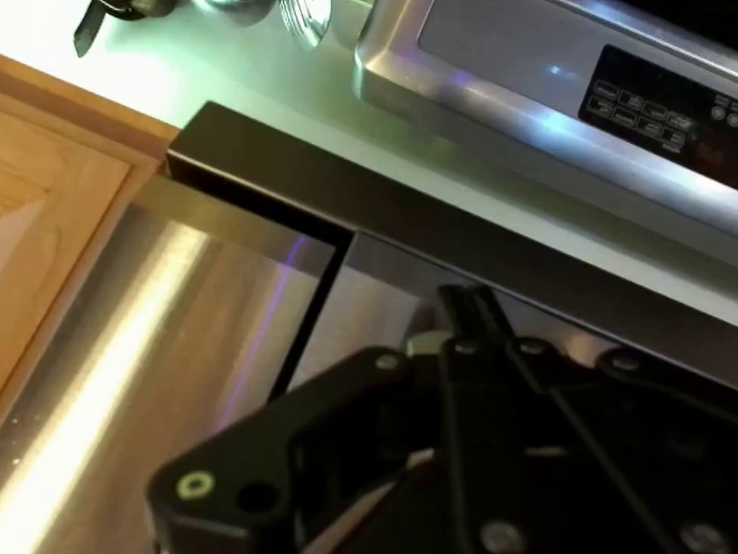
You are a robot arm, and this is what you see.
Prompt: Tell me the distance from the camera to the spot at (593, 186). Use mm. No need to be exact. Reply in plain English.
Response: Roughly 540 mm.

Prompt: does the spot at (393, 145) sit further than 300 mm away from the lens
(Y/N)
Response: Y

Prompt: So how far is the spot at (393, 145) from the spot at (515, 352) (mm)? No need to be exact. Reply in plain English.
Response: Looks like 521 mm.

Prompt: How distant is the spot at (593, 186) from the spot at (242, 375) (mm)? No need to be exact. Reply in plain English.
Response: Looks like 457 mm.

